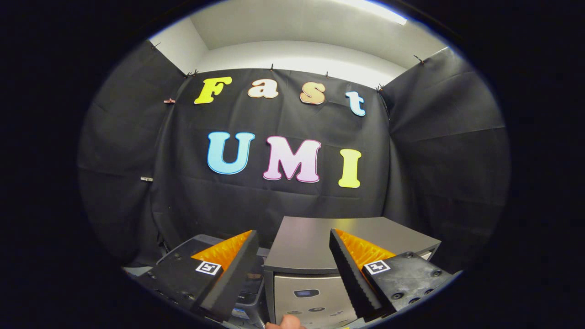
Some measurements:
What distance is pixel x=184, y=179 from the camera at? About 10.5 in.
Camera-to-pixel x=226, y=131 range? It's 11.9 in away.
how far away is pixel x=320, y=184 from the camera in this shot I'd estimate 12.2 in.
depth check: pixel x=385, y=183 beyond pixel x=419, y=137? Yes or no? Yes
Based on this photo, what's the distance between pixel x=226, y=131 and pixel x=316, y=66? Looks like 14.4 in.
